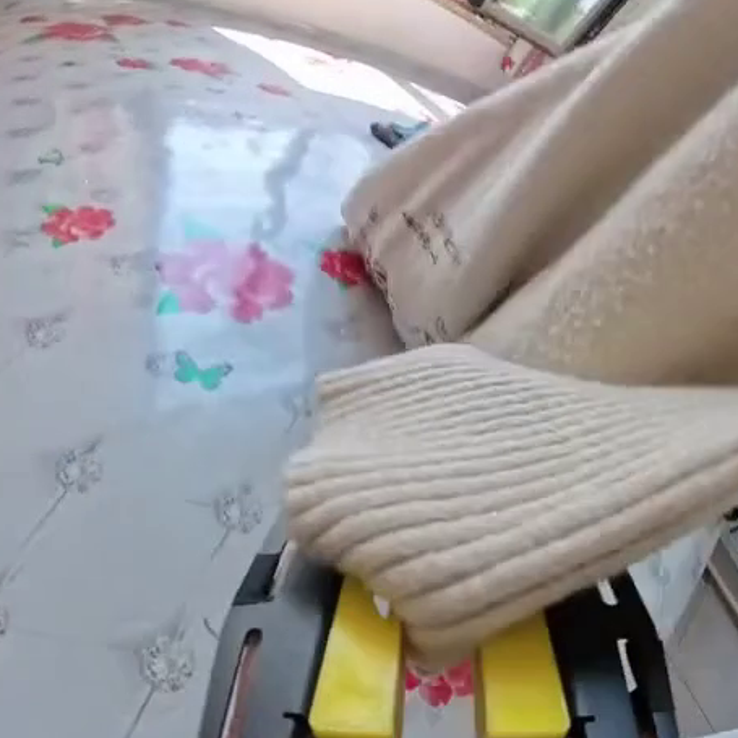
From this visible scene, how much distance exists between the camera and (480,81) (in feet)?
6.587

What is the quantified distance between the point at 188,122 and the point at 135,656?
762mm

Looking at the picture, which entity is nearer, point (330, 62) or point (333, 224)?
point (333, 224)

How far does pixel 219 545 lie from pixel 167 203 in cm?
42.0

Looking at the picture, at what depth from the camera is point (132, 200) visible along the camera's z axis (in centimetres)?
50.1

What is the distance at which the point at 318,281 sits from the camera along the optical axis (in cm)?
52.1

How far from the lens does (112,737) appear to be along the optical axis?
0.586ft

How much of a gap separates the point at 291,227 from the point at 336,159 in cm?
28.1

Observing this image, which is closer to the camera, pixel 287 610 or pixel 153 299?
pixel 287 610

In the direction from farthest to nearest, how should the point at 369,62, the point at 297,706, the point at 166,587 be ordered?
the point at 369,62 > the point at 166,587 > the point at 297,706

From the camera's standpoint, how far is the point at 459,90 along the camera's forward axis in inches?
76.74

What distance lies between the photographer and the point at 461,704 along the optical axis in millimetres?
254

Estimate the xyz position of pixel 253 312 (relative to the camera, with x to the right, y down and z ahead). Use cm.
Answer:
(-11.3, -5.7, 44.7)

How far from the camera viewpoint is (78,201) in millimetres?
466

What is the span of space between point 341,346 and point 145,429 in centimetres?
20.7

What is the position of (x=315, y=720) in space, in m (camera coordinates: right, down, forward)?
(-0.010, 0.052, 0.055)

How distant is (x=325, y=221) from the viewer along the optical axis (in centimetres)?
61.9

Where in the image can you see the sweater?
(735, 219)
